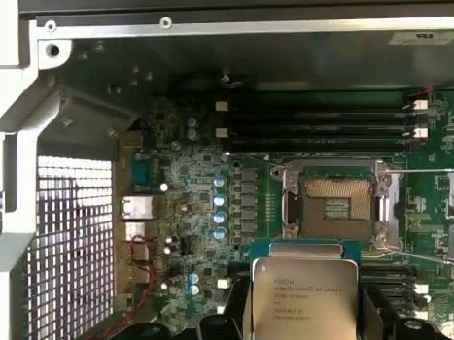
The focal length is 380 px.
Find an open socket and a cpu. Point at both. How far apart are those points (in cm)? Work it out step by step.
Open socket: at (337, 205), depth ≈ 29.5 cm
Cpu: at (302, 306), depth ≈ 14.2 cm
Difference across the image ≈ 4.8 cm
Depth difference = 29.5 - 14.2 = 15.3 cm
Straight-line distance = √(difference across the image² + depth difference²) = √(4.8² + 15.3²) = 16.0 cm
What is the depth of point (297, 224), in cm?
29.8
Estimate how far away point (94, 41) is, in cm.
16.3
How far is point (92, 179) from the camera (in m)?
0.249
